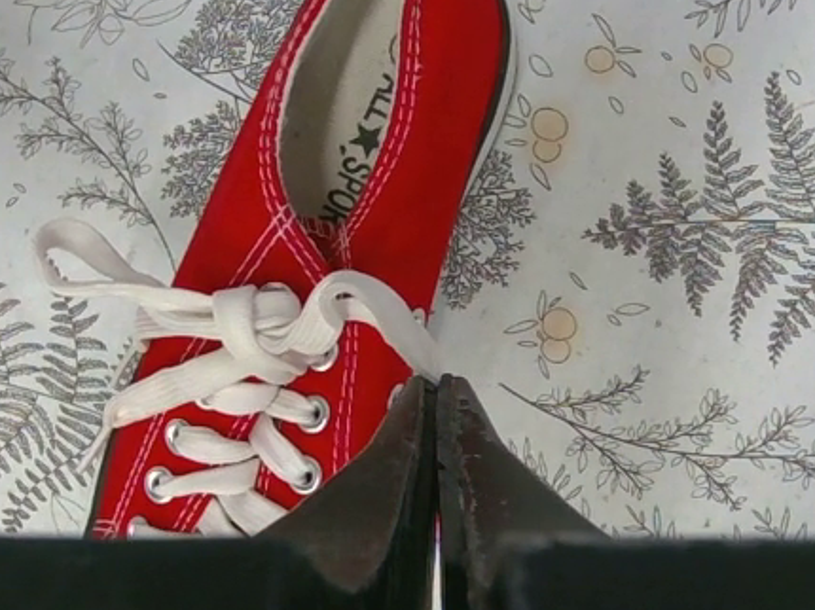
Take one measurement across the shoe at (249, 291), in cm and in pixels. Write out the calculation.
True span ≈ 16.2 cm
Edge pixels: (108, 445), (505, 14)
Span in the image = √((505 - 108)² + (445 - 14)²) = 586 px
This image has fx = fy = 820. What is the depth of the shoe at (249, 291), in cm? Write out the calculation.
Distance = focal length × true span / span in the image = 820 × 16.2 / 586 = 22.7 cm
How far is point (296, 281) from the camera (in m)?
0.202
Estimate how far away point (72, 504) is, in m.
0.273
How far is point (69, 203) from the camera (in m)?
0.273
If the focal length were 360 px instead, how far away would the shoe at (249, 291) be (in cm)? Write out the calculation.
Distance = focal length × true span / span in the image = 360 × 16.2 / 586 = 10.0 cm
